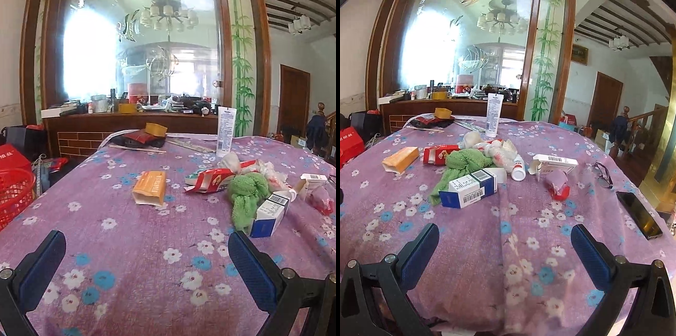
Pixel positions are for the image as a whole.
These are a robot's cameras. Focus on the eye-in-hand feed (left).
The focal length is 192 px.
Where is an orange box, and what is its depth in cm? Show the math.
Position in the image: (149, 188)
Edges: (134, 186), (165, 188)
Size in the image = sqrt((165 - 134)**2 + (188 - 186)**2) = 31 px
Real size ~ 5.5 cm
Distance from the camera = focal length * real size / size in the image = 192 * 5.5 / 31 = 34.1 cm
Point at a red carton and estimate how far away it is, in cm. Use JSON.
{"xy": [211, 180], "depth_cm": 32.9}
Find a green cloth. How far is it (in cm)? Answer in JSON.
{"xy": [247, 198], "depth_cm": 28.1}
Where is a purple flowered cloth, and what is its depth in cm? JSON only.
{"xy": [136, 249], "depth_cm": 22.4}
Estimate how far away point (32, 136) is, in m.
1.09
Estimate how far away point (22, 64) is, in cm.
108.2
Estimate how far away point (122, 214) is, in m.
0.30
